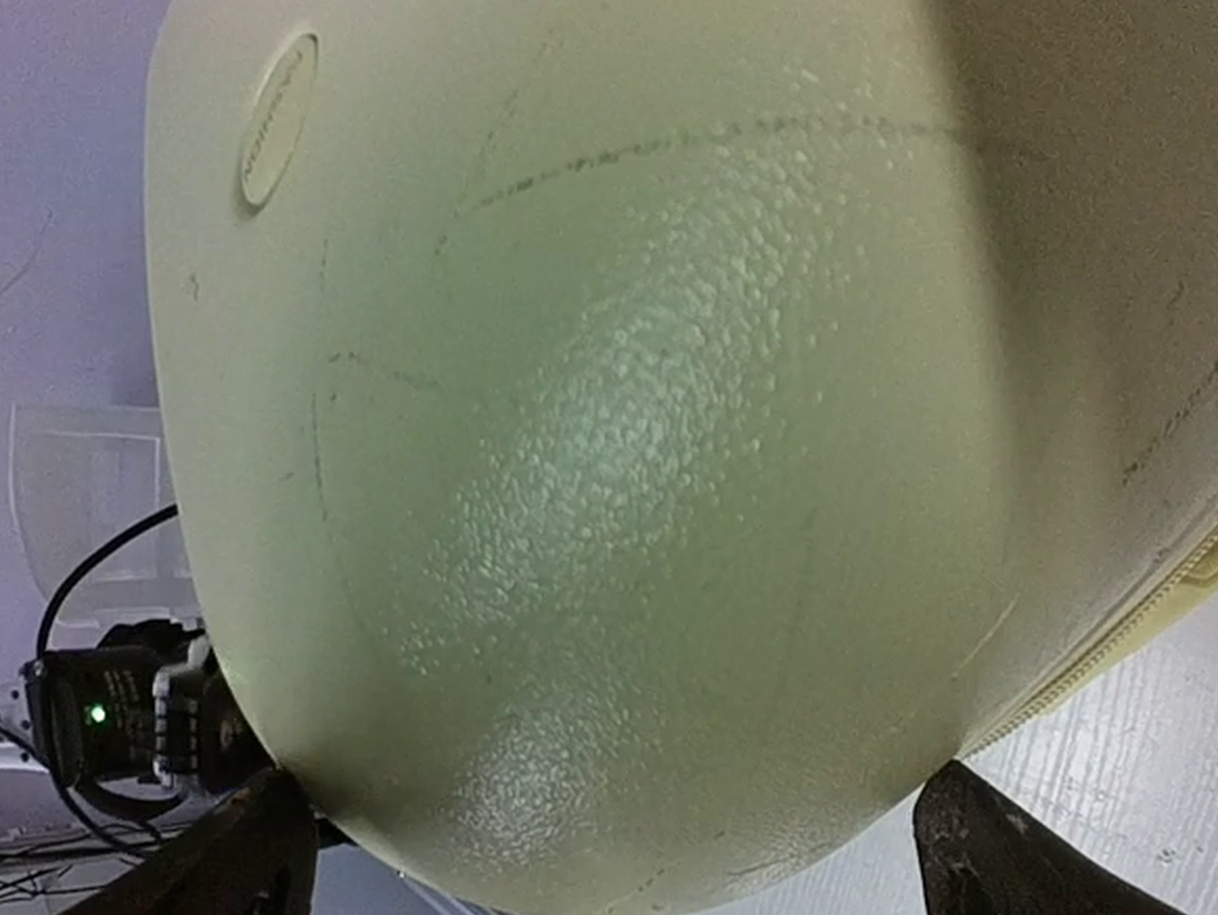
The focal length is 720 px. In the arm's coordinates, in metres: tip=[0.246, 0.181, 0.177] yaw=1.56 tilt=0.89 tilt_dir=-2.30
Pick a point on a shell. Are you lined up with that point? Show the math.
Shell: at (643, 432)
Spot straight below the gripper: (611, 813)
Gap right in the picture ~ 0.028 m
Gap up in the picture ~ 0.050 m
Picture right, in the arm's axes = (cos(yaw), sin(yaw)) = (cos(1.56), sin(1.56)) = (0.011, 1.000)
Picture up, in the arm's axes = (-sin(yaw), cos(yaw)) = (-1.000, 0.011)
Move = gap right * picture right + gap up * picture up = 0.028 * (0.011, 1.000) + 0.050 * (-1.000, 0.011) = (-0.050, 0.029) m
Target = tip + move = (0.246, 0.181) + (-0.050, 0.029) = (0.196, 0.210) m
Distance to move = sqrt((-0.050)**2 + 0.029**2) = 0.058 m
Lined up (within 0.02 m)? 0.058 >= 0.02, so no
